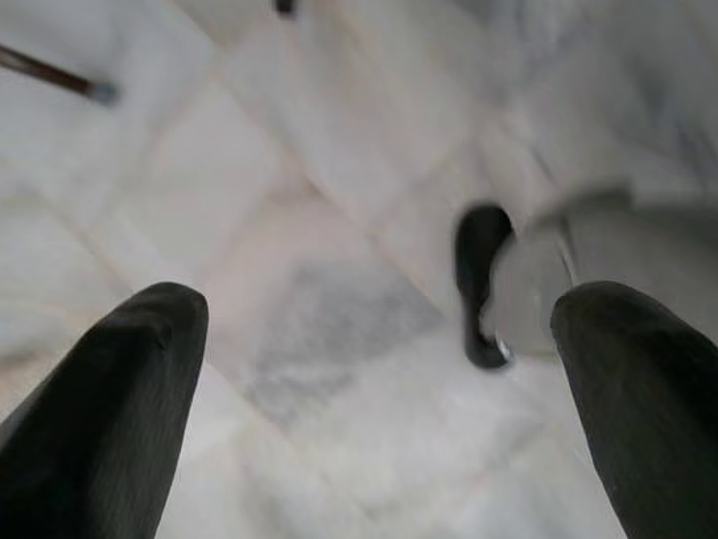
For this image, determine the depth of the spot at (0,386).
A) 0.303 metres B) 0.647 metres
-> B) 0.647 metres
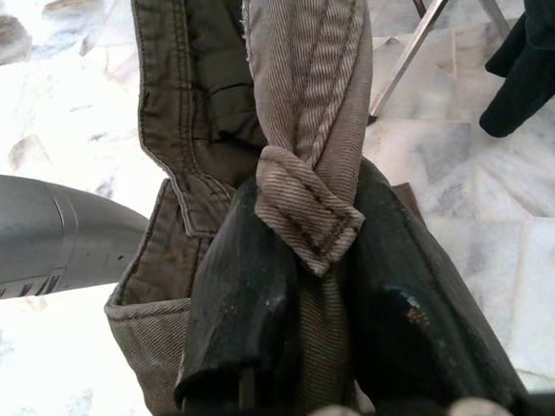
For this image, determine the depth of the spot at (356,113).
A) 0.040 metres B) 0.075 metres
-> B) 0.075 metres
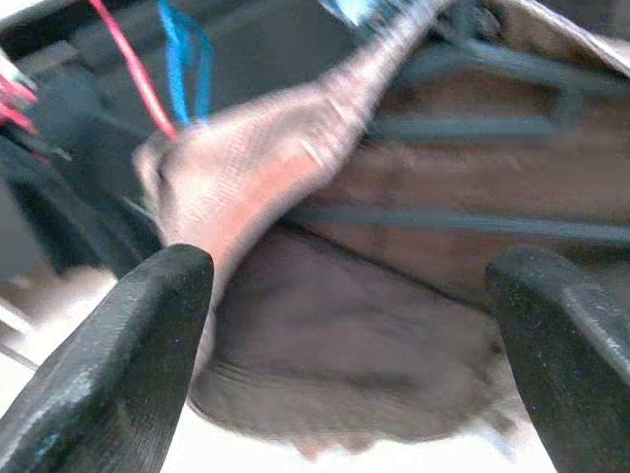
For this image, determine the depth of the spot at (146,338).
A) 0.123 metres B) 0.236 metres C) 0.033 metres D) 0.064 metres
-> D) 0.064 metres
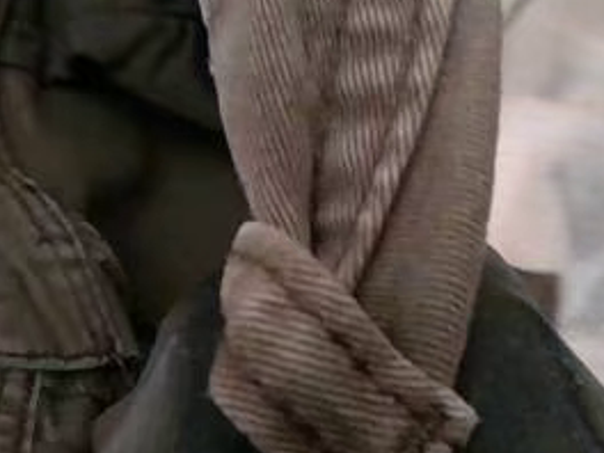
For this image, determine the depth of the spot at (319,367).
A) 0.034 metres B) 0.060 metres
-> B) 0.060 metres
